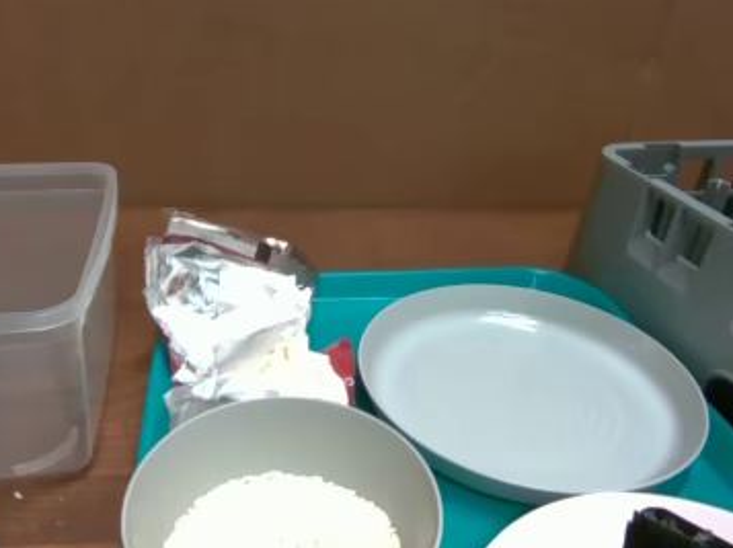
- Is nudging the foil wrapper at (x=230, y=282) to the right in the camera frame the way to close the gap between it and the gripper?
- Yes
- Suppose the foil wrapper moved straight down the image without any sideways drift. Would it end up in the right half of the frame?
- No
